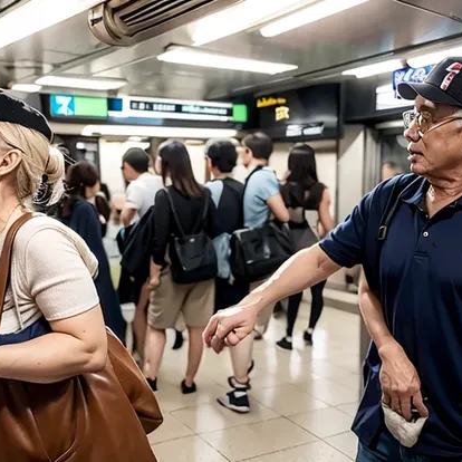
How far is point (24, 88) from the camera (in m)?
5.824
